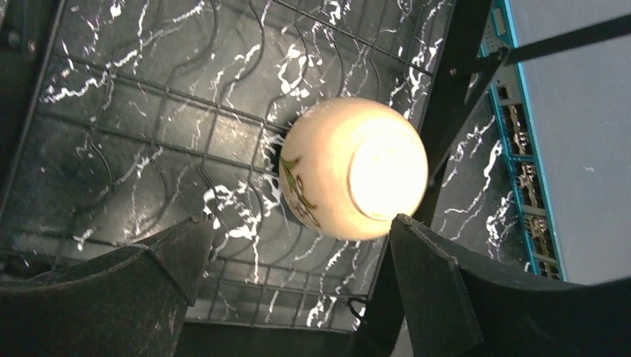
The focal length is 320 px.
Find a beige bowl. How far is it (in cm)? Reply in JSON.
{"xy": [353, 159], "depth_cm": 20.6}
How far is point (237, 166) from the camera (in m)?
0.266
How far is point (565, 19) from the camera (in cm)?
32.7
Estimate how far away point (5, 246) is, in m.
0.215
